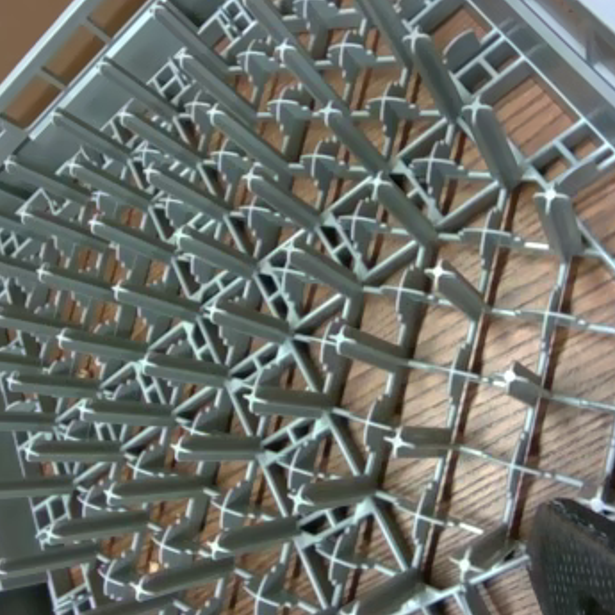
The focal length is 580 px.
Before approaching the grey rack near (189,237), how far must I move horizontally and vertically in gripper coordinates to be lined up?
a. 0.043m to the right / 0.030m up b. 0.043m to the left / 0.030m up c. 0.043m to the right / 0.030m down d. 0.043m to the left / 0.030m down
d
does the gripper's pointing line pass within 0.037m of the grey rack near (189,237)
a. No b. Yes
a
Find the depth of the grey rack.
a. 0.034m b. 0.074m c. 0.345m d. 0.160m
c
